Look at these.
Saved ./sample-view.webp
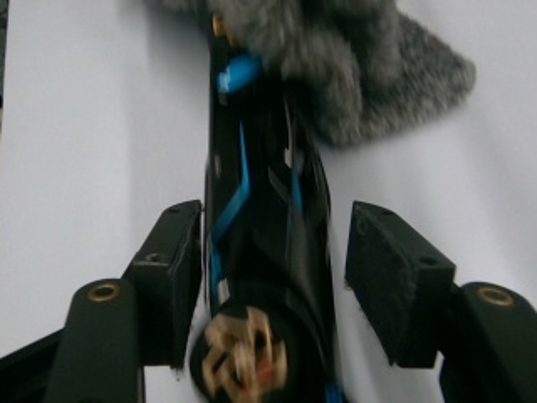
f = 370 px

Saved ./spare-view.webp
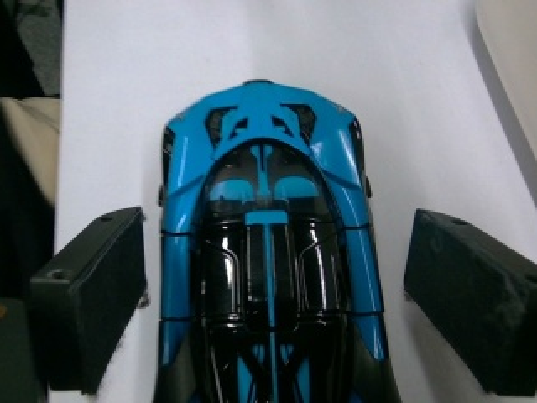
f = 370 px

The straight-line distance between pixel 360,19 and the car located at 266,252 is 14 cm.
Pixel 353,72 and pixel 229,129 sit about 7 cm from each other.
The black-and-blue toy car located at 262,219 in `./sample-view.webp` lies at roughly 9 cm from the camera.
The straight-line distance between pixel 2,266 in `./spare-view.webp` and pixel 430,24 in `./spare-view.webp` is 25 cm.
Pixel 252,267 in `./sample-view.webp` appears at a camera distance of 9 cm.
